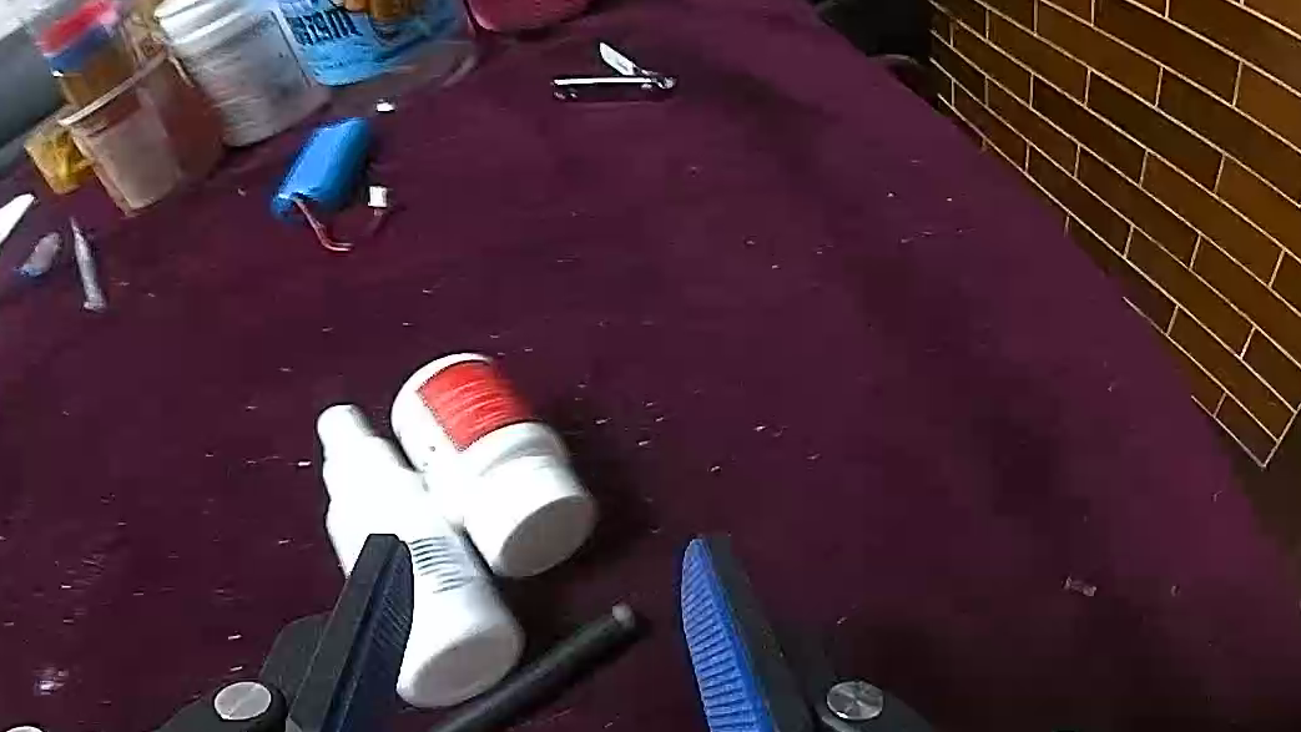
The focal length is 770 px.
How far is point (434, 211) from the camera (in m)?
0.324
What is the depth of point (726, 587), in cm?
10.0
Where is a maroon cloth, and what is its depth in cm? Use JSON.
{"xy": [798, 326], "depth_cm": 22.3}
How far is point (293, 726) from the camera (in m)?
0.069
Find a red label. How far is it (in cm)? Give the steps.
Location: (467, 399)
Edges: (440, 427), (505, 381)
Apparent size = √((505 − 440)² + (427 − 381)²) = 80 px
Physical size ≈ 2.1 cm
Depth = focal length × physical size ÷ apparent size = 770 × 2.1 ÷ 80 = 20.2 cm
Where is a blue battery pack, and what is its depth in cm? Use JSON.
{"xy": [328, 168], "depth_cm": 35.1}
